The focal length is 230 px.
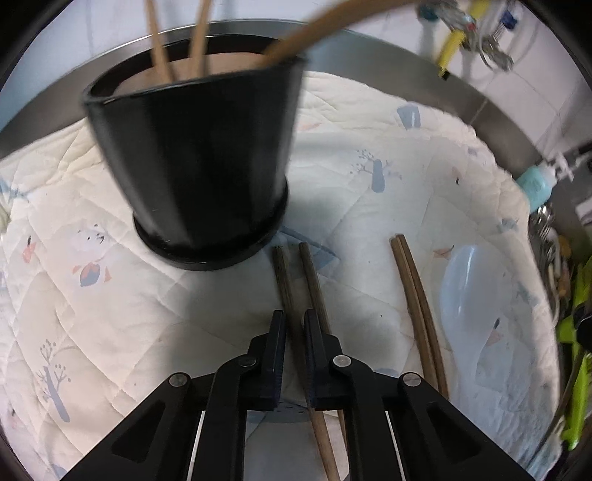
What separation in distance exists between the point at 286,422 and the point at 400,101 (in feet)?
1.163

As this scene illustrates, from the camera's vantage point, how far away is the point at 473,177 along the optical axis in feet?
0.791

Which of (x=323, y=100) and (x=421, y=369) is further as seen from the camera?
(x=323, y=100)

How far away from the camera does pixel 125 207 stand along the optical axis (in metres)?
0.140

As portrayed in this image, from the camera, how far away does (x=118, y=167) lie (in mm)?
63

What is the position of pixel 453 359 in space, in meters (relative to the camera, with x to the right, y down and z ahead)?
(0.118, 0.077, 0.129)

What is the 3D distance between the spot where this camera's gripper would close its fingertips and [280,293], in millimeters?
16

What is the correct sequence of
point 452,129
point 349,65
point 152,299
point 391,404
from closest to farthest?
point 391,404 < point 152,299 < point 349,65 < point 452,129

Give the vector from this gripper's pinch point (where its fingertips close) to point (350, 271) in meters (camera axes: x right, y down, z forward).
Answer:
(0.036, -0.025, 0.019)

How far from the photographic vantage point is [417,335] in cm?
13.3

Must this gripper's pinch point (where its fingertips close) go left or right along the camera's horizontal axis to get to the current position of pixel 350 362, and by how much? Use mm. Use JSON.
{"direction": "right", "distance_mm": 21}

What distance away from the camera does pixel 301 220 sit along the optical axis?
161 millimetres

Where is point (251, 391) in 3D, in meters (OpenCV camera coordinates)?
(-0.015, 0.046, 0.068)

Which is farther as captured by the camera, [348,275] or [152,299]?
[348,275]

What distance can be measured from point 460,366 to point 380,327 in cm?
8.3

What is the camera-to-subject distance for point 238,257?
133mm

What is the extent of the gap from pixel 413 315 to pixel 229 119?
0.152 m

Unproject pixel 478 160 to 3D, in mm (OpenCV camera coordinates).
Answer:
(298, -158, 261)

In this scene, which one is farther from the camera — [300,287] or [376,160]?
[376,160]

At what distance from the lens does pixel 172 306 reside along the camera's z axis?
0.392 ft

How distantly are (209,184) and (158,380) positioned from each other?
0.360 ft

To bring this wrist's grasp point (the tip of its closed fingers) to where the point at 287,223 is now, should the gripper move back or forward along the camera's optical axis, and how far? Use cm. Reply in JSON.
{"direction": "forward", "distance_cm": 2.7}

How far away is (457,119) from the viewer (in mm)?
283

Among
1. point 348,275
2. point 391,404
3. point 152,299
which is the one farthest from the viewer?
point 348,275

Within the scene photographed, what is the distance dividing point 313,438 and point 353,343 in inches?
2.46

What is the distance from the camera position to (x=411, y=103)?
9.25 inches

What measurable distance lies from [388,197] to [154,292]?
0.197 m
